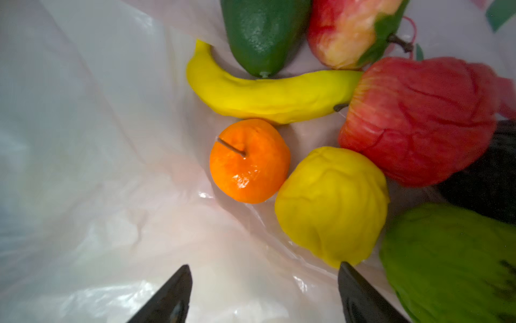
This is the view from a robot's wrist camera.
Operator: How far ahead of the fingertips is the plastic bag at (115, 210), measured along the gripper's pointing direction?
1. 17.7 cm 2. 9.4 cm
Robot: 2
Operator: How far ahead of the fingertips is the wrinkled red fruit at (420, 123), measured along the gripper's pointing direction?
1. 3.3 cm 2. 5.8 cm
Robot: 1
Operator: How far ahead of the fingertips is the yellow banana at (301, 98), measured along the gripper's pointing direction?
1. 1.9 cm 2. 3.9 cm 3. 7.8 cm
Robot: 3
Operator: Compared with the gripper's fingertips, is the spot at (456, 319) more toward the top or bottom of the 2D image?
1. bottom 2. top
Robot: 1
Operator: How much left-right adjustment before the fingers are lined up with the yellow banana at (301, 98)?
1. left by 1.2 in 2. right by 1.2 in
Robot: 2
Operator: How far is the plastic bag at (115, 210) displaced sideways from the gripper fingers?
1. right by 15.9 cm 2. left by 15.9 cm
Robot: 2
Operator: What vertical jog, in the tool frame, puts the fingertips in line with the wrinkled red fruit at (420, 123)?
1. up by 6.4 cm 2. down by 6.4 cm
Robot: 1
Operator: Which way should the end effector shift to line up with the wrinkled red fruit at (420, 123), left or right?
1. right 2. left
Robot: 1
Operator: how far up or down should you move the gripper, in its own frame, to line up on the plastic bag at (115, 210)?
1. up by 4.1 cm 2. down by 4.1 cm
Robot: 2
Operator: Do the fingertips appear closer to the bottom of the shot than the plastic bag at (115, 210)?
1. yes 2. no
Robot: 1
